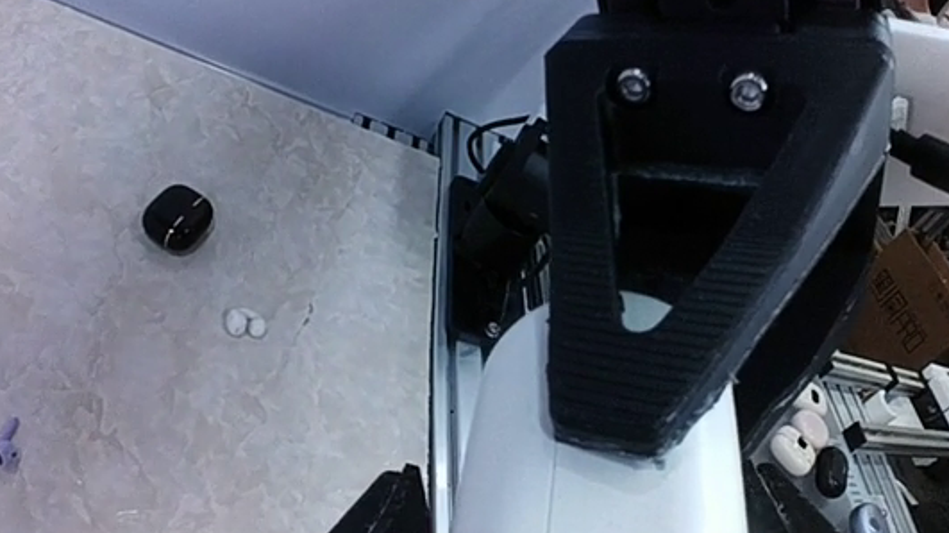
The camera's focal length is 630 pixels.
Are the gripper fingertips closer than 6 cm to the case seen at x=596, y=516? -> Yep.
